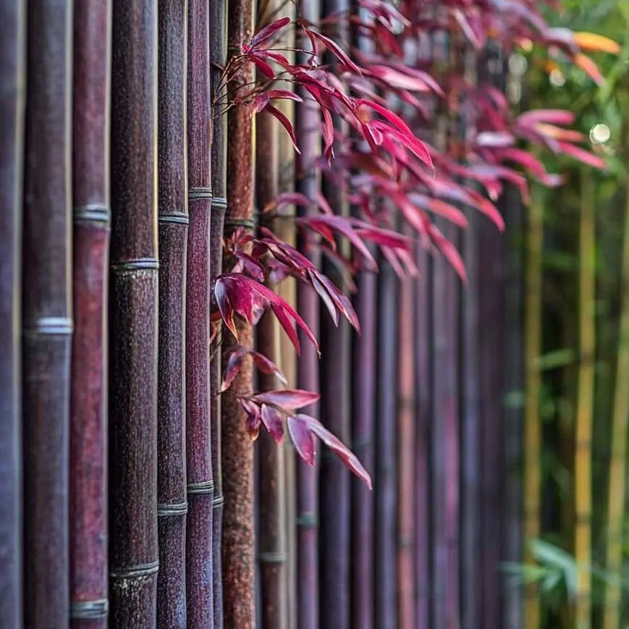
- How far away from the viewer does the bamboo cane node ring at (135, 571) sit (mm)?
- It's 1208 millimetres away.
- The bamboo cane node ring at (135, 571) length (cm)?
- Roughly 4.2 centimetres at its longest.
